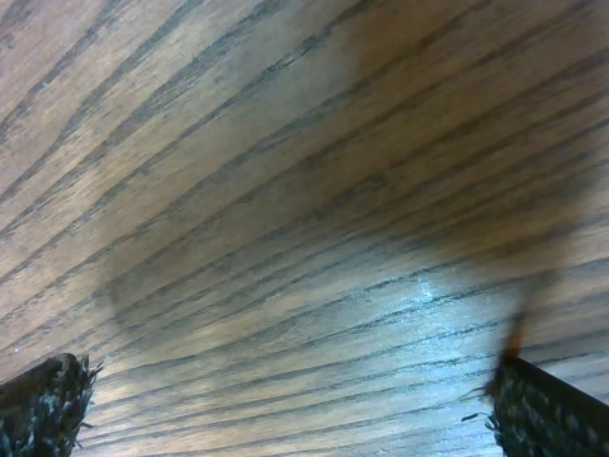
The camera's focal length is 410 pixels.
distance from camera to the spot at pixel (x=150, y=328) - 112 mm
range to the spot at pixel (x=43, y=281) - 111 mm
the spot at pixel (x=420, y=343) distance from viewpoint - 98 mm
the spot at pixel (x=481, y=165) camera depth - 78 mm
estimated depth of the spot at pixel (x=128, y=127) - 87 mm
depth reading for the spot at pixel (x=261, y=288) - 100 mm
